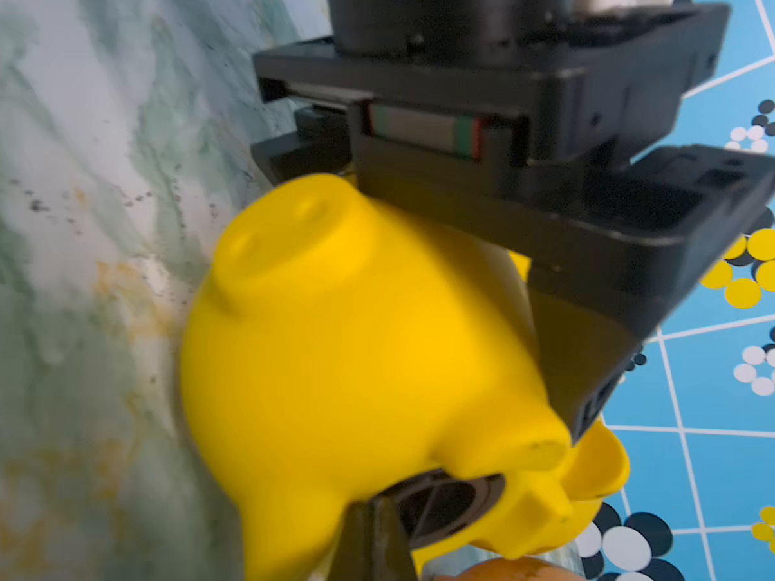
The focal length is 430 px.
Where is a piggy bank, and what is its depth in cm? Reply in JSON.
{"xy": [364, 386], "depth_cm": 8.1}
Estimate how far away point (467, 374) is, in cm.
8.2
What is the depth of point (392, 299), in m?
0.08
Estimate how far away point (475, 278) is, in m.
0.09
